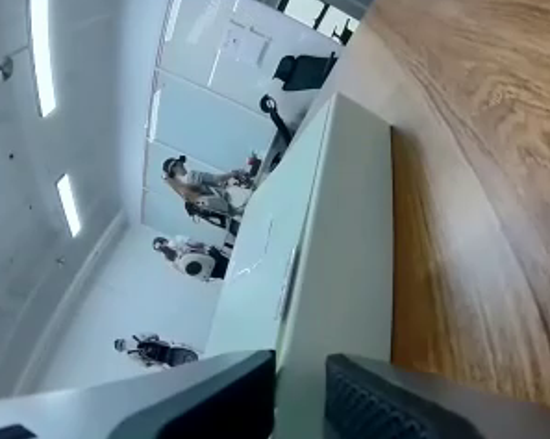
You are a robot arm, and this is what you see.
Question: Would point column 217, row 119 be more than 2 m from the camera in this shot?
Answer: yes

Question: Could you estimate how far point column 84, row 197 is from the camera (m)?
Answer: 4.57 m

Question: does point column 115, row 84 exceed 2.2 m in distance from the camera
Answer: yes

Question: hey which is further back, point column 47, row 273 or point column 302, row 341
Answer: point column 47, row 273

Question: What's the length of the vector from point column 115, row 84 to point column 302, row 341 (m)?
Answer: 4.08 m

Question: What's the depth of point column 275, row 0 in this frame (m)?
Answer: 4.34 m

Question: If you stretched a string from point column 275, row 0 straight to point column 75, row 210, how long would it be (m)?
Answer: 4.80 m

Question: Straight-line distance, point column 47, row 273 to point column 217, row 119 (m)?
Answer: 3.65 m

